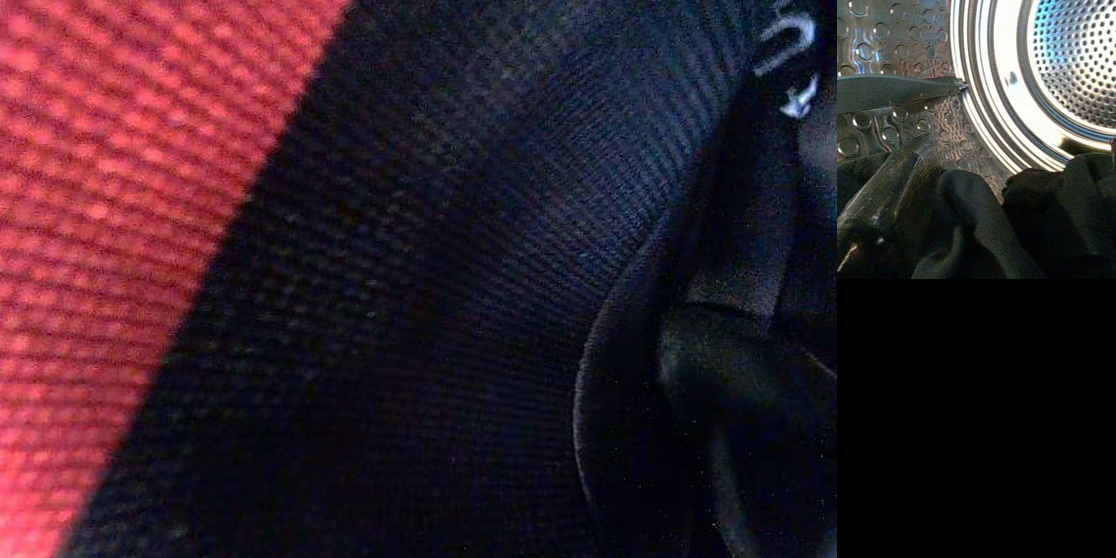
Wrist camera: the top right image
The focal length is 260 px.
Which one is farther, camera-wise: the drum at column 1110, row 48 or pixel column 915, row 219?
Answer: The drum at column 1110, row 48.
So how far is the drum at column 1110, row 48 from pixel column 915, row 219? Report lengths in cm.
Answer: Around 44.5 cm.
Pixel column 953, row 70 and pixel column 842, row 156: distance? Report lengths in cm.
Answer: Around 27.0 cm.
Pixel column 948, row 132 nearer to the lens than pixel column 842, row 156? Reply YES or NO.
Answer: NO.
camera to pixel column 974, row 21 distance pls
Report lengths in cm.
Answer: Around 46.9 cm.
